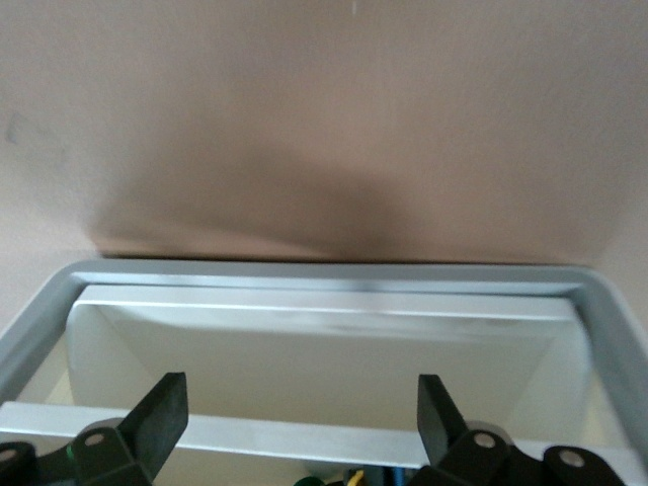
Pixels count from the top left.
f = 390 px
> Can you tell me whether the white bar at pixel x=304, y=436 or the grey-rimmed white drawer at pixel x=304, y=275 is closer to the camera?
the white bar
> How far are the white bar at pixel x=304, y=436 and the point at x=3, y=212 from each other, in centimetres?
approx. 20.2 centimetres
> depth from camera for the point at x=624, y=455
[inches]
approx. 5.4 inches
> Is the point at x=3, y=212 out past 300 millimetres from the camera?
no
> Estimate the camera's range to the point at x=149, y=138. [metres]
approx. 0.167 metres
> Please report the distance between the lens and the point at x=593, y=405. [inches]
approx. 6.6 inches
